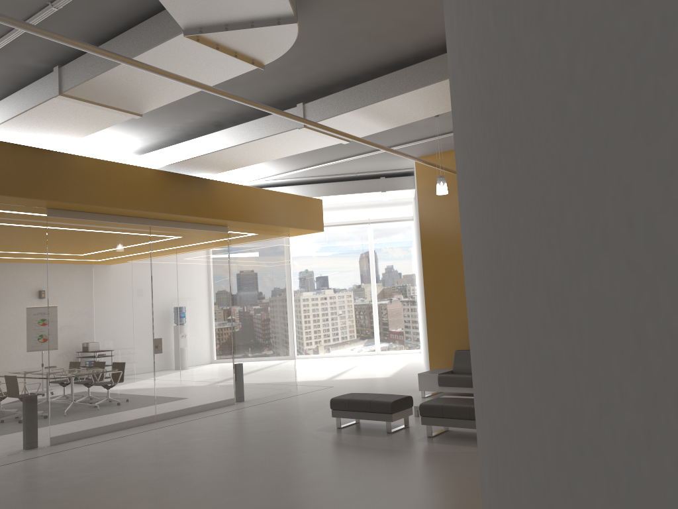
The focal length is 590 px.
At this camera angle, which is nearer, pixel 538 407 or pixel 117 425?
pixel 538 407

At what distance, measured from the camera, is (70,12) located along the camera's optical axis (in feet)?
17.8

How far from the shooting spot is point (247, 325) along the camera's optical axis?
11.2m

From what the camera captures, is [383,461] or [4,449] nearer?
[383,461]

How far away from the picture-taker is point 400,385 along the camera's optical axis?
470 inches

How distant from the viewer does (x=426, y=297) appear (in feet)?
37.3

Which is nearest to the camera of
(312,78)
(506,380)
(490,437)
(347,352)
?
(506,380)

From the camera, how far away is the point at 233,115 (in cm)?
852

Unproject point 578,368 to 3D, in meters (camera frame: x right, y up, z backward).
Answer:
(0.49, -0.23, -1.21)

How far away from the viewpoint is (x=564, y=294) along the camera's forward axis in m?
1.27

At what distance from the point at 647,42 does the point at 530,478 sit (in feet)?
4.67

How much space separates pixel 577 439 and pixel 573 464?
87 mm

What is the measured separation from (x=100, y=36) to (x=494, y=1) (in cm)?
518

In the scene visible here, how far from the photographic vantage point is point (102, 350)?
8.78m

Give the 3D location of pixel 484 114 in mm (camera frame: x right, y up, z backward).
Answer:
(551, 529, -2216)

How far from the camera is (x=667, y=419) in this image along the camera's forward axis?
0.80 m

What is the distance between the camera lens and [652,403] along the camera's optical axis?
0.84 meters

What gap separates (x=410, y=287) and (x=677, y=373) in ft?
61.7

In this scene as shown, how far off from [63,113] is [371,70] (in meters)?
3.71

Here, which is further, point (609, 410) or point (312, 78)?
point (312, 78)

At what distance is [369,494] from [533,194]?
4.31 meters

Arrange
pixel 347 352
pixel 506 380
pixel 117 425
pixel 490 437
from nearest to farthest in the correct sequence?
pixel 506 380
pixel 490 437
pixel 117 425
pixel 347 352

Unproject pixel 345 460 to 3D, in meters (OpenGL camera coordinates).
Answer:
(0.07, -2.22, -6.33)
